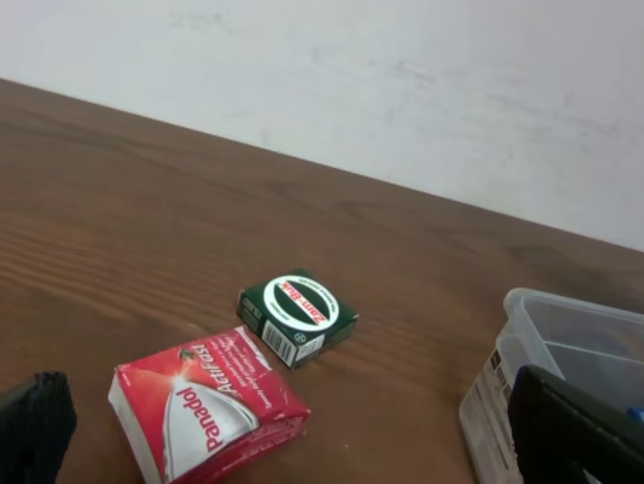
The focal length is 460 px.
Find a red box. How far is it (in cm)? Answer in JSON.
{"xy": [209, 407], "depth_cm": 23.2}
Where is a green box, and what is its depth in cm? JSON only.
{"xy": [294, 313], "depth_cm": 32.3}
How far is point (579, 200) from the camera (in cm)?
58.8
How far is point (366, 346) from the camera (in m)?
0.351
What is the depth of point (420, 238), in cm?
51.6
